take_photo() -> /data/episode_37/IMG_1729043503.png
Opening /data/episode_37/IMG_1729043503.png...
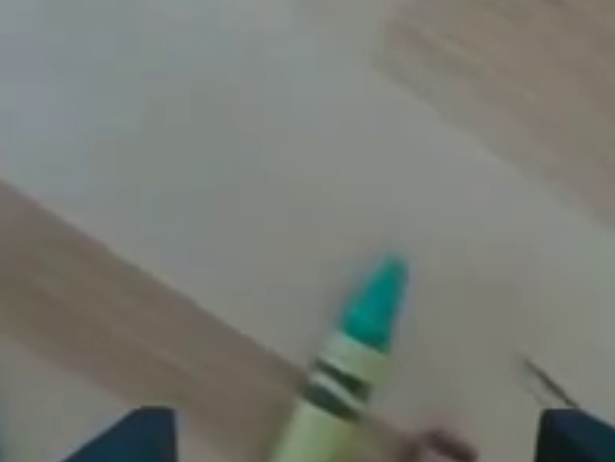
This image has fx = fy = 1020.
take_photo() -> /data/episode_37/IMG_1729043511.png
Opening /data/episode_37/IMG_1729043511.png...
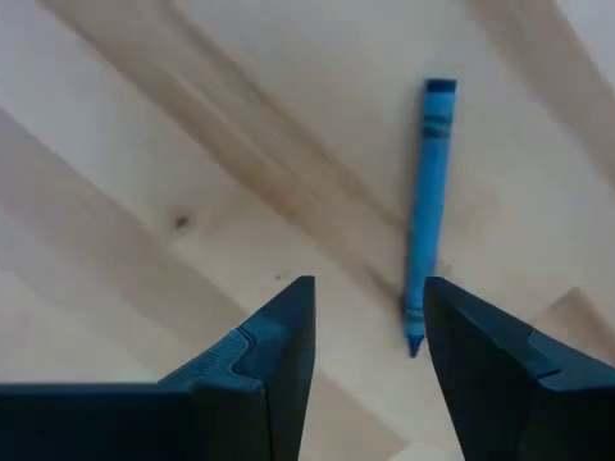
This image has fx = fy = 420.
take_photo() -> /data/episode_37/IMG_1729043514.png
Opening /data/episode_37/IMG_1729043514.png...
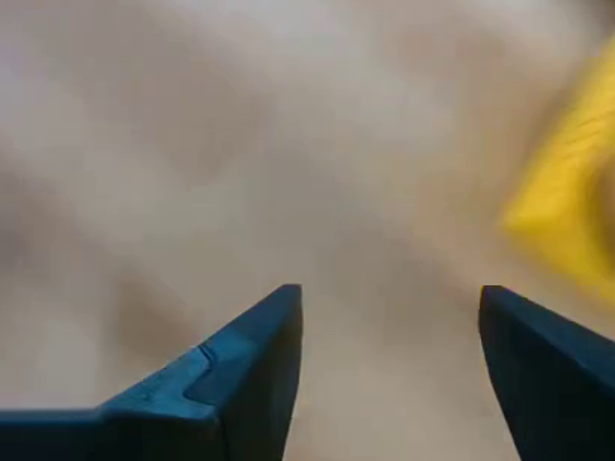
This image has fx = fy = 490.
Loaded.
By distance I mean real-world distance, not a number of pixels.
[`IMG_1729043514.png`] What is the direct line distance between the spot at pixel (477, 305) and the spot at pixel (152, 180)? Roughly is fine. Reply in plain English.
The Euclidean distance from the spot at pixel (477, 305) to the spot at pixel (152, 180) measures 127 mm.
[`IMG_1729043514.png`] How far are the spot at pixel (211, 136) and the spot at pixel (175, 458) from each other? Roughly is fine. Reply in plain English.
The Euclidean distance from the spot at pixel (211, 136) to the spot at pixel (175, 458) measures 142 mm.
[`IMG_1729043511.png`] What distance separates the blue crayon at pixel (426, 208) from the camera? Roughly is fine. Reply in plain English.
The camera sees the blue crayon at pixel (426, 208) at a depth of 127 mm.
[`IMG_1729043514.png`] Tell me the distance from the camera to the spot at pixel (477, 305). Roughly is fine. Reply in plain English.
The depth of the spot at pixel (477, 305) is 186 mm.
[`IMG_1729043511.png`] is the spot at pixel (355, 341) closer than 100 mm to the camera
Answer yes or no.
No.
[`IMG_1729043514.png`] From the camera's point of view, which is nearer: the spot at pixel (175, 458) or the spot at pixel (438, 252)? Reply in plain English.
Between the spot at pixel (438, 252) and the spot at pixel (175, 458), the nearer to the camera turns out to be the spot at pixel (175, 458).
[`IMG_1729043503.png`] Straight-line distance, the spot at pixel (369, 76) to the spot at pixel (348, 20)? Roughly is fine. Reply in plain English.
Taking depth into account, the spot at pixel (369, 76) and the spot at pixel (348, 20) are 9 mm apart.
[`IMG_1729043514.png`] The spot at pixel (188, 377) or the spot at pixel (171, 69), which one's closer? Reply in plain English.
Of the spot at pixel (171, 69) and the spot at pixel (188, 377), the camera is closer to the spot at pixel (188, 377).
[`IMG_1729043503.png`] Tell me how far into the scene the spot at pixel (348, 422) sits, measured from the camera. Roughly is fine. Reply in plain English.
The depth of the spot at pixel (348, 422) is 155 mm.
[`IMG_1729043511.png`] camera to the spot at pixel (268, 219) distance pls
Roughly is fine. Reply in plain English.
Looking through the camera, the spot at pixel (268, 219) is about 133 mm away.
